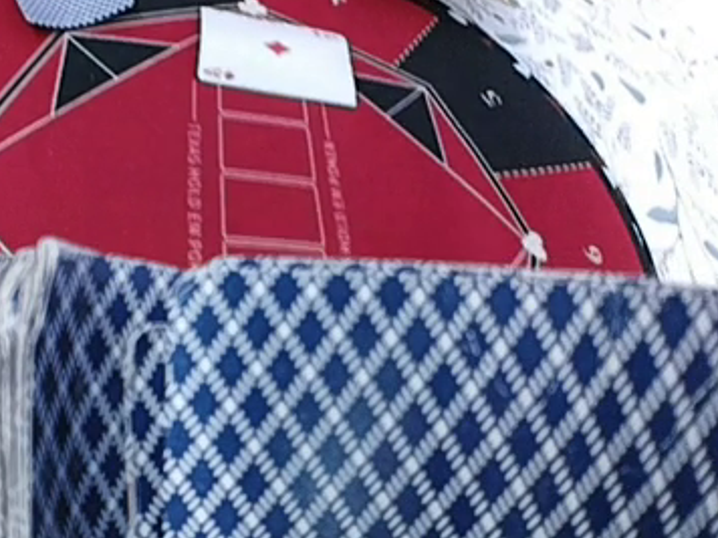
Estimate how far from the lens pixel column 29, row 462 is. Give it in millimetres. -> Approximately 39 millimetres.
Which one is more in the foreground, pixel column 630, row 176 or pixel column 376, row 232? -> Pixel column 376, row 232.
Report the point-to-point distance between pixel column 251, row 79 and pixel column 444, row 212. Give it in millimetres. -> Approximately 119 millimetres.
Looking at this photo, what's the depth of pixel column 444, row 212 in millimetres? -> Approximately 345 millimetres.
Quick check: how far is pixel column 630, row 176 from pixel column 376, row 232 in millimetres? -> Approximately 217 millimetres.
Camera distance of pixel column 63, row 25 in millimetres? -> Approximately 313 millimetres.
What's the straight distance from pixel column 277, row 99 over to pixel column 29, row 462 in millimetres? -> Approximately 321 millimetres.
